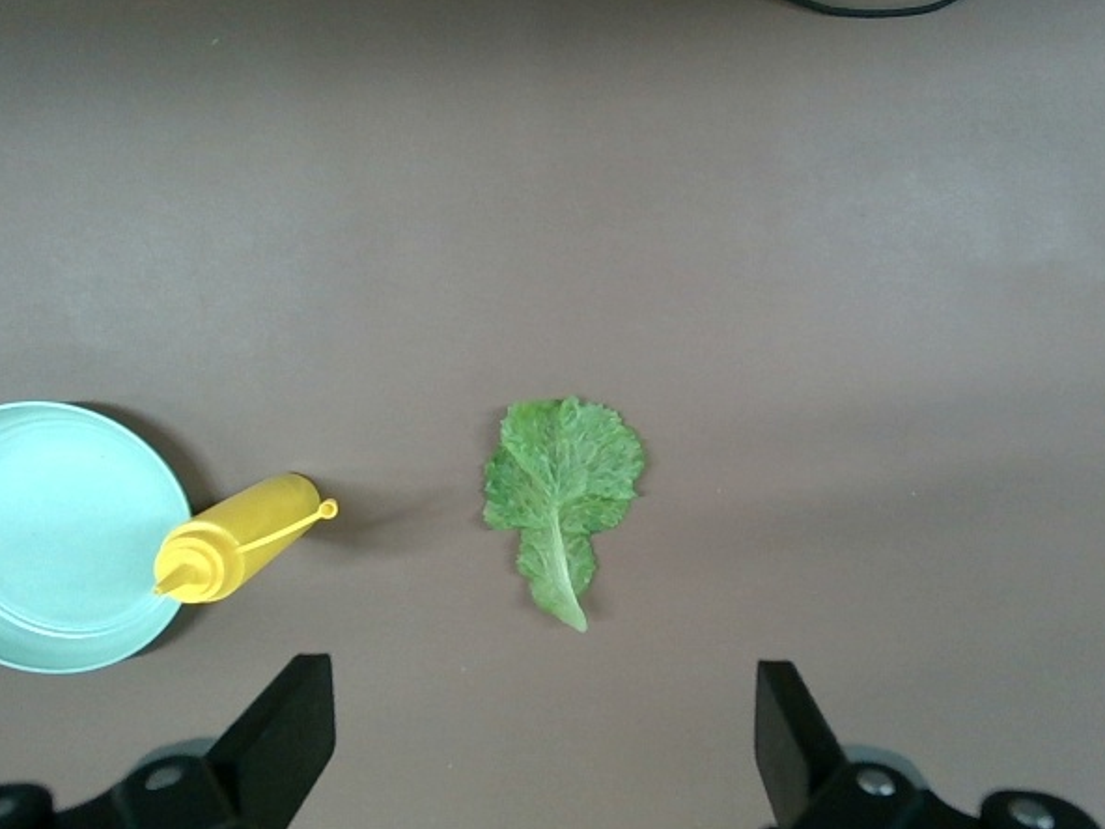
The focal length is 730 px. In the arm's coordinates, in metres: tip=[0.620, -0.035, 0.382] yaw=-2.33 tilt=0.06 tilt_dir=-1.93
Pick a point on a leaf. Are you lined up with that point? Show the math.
Leaf: at (566, 465)
Going straight down, the gripper lands at: (551, 449)
Error right in the image: about 0.011 m
Error up in the image: about -0.013 m
Image right, in the arm's axes = (cos(yaw), sin(yaw)) = (cos(-2.33), sin(-2.33)) = (-0.688, -0.725)
Image up, in the arm's axes = (-sin(yaw), cos(yaw)) = (0.725, -0.688)
Move = error right * image right + error up * image up = 0.011 * (-0.688, -0.725) + (-0.013) * (0.725, -0.688) = (-0.017, 0.001) m
Target = tip + move = (0.620, -0.035) + (-0.017, 0.001) = (0.603, -0.034) m
Distance to move = sqrt((-0.017)^2 + 0.001^2) = 0.017 m
Lined up (within 0.02 m)? 0.017 < 0.02, so yes
